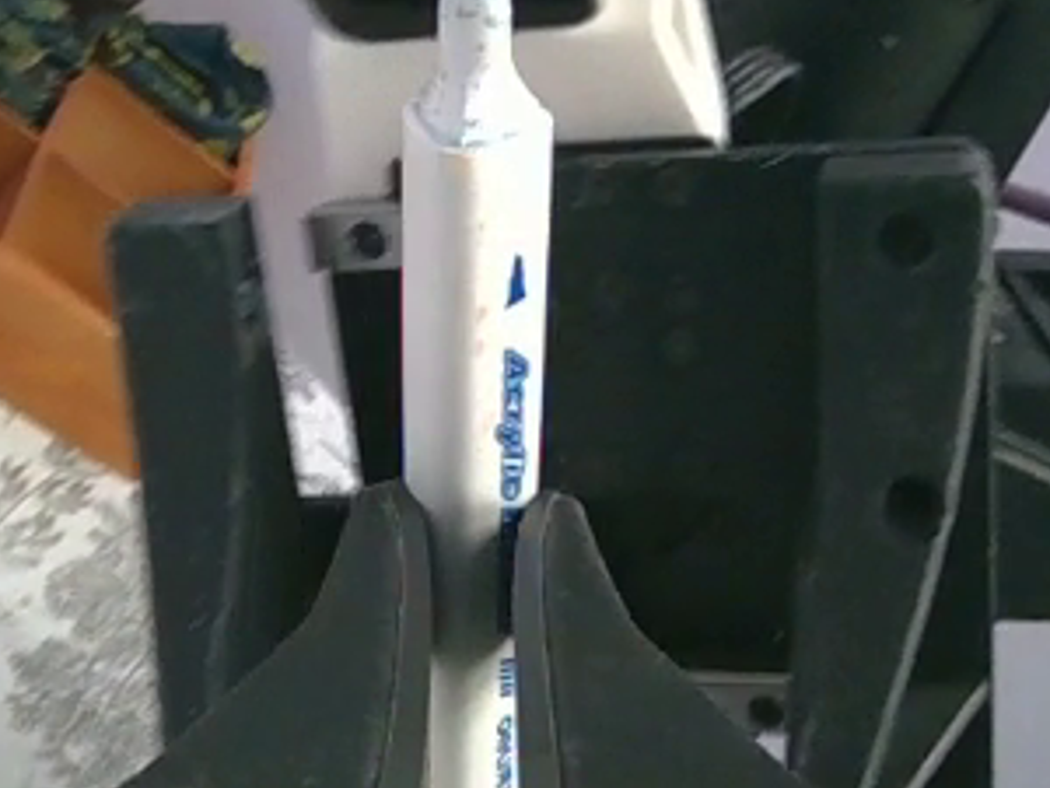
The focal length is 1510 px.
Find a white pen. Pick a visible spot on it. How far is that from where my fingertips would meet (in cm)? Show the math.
Where the fingertips would meet: pixel (489, 528), depth ~ 14.9 cm
White pen: pixel (477, 127), depth ~ 12.2 cm
Ahead = object depth - fingertip depth = 12.2 - 14.9 = -2.7 cm
Right of the fingertips ~ -0.1 cm
Down from the fingertips ~ -3.6 cm
Straight-line distance = sqrt(ahead**2 + right**2 + down**2) = sqrt((-2.7)**2 + (-0.1)**2 + (-3.6)**2) = 4.5 cm
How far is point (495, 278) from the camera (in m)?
0.126
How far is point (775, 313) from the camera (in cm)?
20.6
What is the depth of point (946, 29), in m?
0.265
